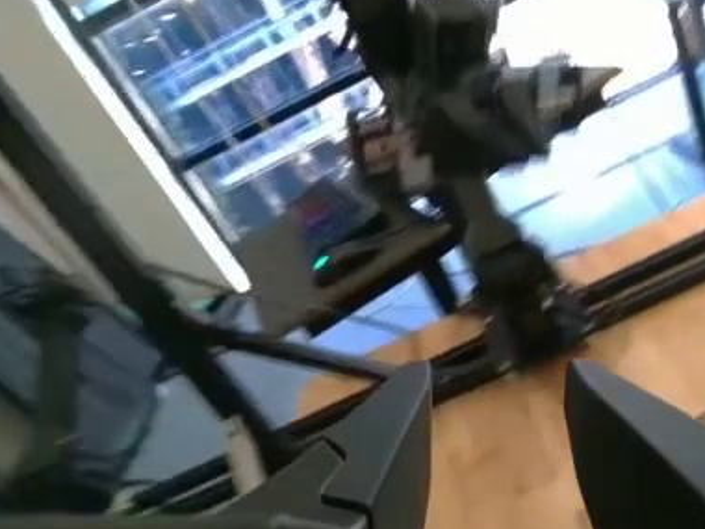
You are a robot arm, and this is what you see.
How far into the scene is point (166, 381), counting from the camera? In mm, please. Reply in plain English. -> 3427 millimetres from the camera.
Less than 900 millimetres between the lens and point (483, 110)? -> Yes
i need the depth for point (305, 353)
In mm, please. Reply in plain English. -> Estimated at 704 millimetres.
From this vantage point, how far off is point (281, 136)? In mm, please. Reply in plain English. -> Point (281, 136) sits about 3596 millimetres away.
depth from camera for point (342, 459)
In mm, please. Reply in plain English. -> 67 millimetres.
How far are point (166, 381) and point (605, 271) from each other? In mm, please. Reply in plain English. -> Roughly 3043 millimetres in a straight line.
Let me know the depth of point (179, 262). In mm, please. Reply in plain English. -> Looks like 3750 millimetres.
